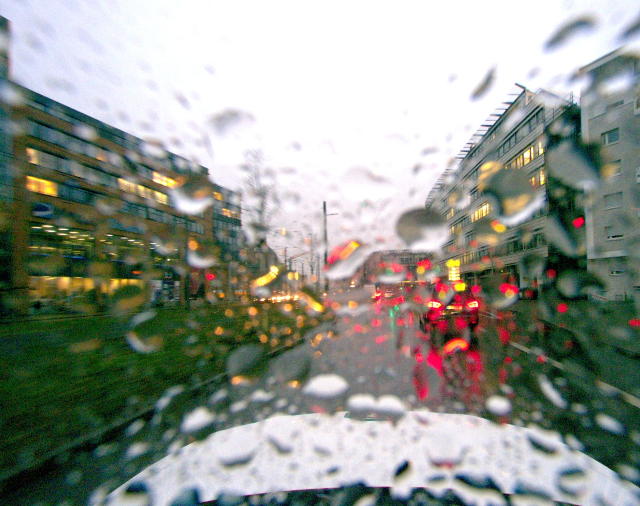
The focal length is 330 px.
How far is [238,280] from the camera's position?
68.4 metres

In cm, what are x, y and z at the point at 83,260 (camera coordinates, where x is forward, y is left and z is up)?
(4740, 2965, -123)

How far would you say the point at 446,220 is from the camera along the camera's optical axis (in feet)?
175

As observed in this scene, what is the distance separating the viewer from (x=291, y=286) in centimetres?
6462

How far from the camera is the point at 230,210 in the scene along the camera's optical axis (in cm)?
1090

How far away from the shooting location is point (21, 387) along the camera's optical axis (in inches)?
237

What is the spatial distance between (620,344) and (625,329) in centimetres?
309

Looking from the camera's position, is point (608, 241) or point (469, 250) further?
point (469, 250)

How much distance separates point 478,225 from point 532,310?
3512 cm

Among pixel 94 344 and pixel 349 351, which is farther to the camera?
pixel 94 344

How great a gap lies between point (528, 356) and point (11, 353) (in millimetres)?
12988

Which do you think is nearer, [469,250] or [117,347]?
[117,347]

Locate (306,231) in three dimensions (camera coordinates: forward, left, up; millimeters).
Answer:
(22283, 713, 1317)

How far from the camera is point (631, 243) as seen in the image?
964 inches

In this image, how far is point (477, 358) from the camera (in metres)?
9.60

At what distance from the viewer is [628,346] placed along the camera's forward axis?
22.2ft

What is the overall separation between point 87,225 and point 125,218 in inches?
219

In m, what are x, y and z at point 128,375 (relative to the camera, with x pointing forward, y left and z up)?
(6.15, 3.28, -2.15)

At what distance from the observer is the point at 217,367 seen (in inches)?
246

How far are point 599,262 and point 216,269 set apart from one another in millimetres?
37502

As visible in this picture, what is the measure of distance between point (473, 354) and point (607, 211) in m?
27.1

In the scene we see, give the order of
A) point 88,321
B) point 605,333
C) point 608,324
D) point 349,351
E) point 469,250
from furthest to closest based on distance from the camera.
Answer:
1. point 469,250
2. point 88,321
3. point 608,324
4. point 605,333
5. point 349,351

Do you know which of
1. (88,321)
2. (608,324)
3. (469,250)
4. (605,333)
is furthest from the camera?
(469,250)
